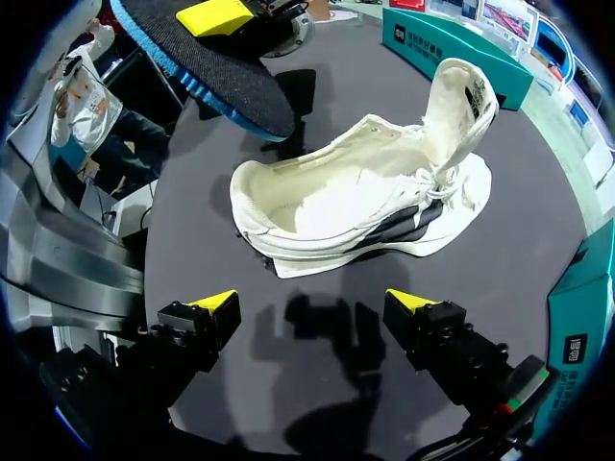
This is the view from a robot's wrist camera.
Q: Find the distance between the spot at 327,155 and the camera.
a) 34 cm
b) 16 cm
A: b)
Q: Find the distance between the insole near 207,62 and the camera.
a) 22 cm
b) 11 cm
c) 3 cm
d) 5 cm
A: d)
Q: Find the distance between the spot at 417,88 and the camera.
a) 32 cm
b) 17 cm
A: a)
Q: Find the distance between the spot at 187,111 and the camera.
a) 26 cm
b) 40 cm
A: b)
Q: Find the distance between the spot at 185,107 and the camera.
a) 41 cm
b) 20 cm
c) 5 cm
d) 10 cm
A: a)
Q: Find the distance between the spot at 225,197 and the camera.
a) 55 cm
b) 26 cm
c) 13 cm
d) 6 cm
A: b)
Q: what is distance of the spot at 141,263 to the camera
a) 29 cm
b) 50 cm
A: b)
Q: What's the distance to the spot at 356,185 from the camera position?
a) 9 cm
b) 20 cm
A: b)
